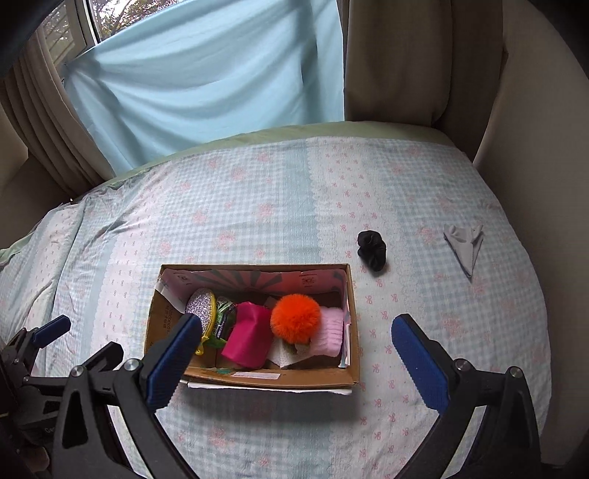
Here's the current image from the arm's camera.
Prompt: What's the grasp width for the black scrunchie, in mm? Tell me briefly.
Response: 55 millimetres wide.

Prompt: What's the camera's distance to the cardboard box, in mm? Tell me briefly.
Response: 268 millimetres.

Prompt: Compare the depth of the silver glitter pouch seen at (x=201, y=304) and the orange pom-pom. Which is farther? Tell me briefly.
Response: Probably the silver glitter pouch.

